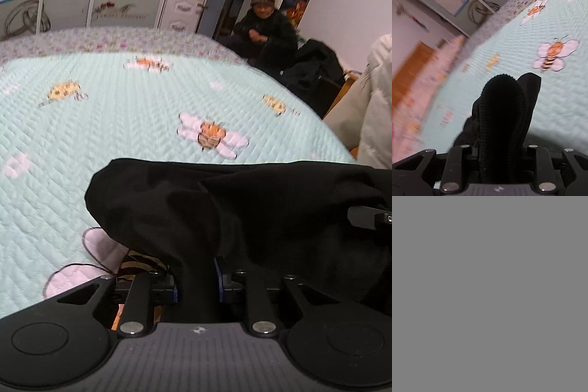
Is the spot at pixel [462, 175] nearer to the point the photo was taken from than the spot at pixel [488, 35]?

Yes.

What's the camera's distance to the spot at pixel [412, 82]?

Depth: 195.5 cm.

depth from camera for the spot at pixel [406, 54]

Its depth is about 222.7 cm.

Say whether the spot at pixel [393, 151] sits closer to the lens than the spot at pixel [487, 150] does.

No.

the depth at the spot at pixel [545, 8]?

That's 57.3 cm.

